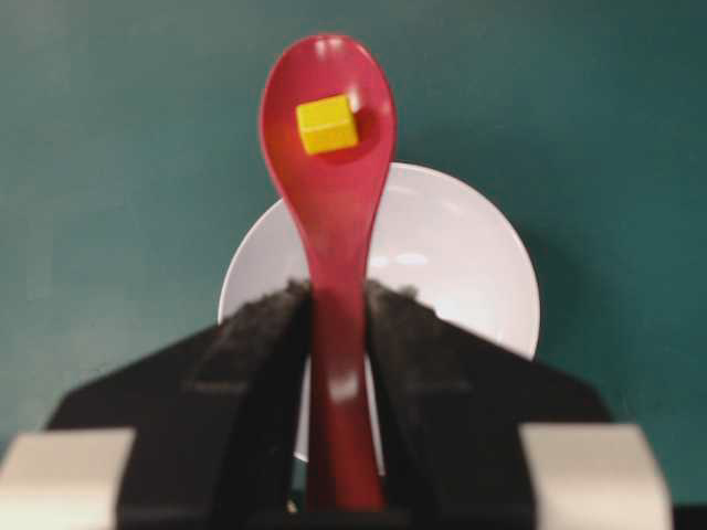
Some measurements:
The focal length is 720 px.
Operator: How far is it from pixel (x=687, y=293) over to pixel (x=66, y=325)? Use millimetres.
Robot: Just about 354 millimetres.
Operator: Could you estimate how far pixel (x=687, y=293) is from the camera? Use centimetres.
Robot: About 37.4 centimetres.
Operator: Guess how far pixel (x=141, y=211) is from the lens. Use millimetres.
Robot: The camera is 457 millimetres from pixel (x=141, y=211).
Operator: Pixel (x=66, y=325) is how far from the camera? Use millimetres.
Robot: About 436 millimetres.
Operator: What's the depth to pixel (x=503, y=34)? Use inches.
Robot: Maybe 17.9 inches.
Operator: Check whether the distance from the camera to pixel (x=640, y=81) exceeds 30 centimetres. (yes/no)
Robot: yes
